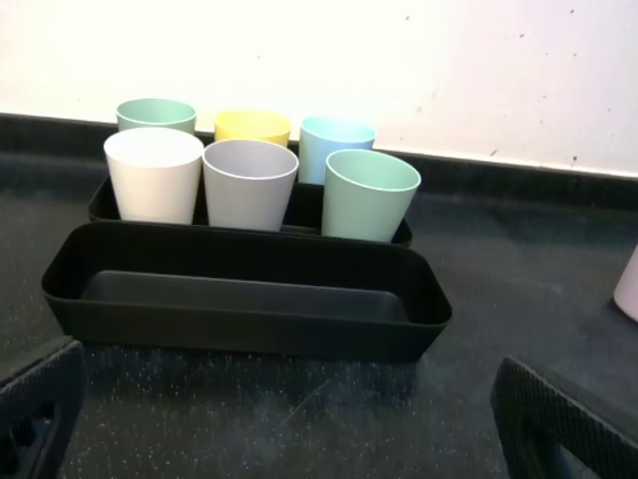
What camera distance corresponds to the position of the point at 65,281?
269 mm

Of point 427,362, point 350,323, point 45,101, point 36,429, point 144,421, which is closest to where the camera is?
point 36,429

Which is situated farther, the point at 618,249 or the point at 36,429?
the point at 618,249

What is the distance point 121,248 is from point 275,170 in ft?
0.443

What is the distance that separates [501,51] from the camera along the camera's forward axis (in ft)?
1.514

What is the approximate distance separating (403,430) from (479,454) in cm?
4.3

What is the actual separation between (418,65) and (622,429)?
0.445 meters

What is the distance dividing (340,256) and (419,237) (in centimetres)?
14.0

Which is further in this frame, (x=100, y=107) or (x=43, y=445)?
(x=100, y=107)

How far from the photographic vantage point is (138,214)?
0.313m

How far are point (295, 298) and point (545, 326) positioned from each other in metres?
0.201

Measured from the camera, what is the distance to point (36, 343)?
0.827 ft

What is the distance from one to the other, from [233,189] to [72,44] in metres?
0.266

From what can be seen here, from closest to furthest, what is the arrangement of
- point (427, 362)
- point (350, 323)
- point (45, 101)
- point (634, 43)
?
point (350, 323) < point (427, 362) < point (45, 101) < point (634, 43)

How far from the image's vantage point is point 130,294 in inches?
11.84

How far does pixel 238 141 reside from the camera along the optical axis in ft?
1.118

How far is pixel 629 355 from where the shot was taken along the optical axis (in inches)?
13.90

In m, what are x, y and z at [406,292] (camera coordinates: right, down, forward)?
(0.065, 0.040, 0.340)

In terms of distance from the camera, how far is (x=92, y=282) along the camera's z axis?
0.990 feet

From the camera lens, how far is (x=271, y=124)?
1.379 ft

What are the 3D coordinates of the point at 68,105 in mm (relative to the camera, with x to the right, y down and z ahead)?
(-273, -146, 439)

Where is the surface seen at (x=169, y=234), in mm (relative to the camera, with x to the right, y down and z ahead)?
(-110, -3, 305)

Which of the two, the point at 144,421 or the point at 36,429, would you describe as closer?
the point at 36,429
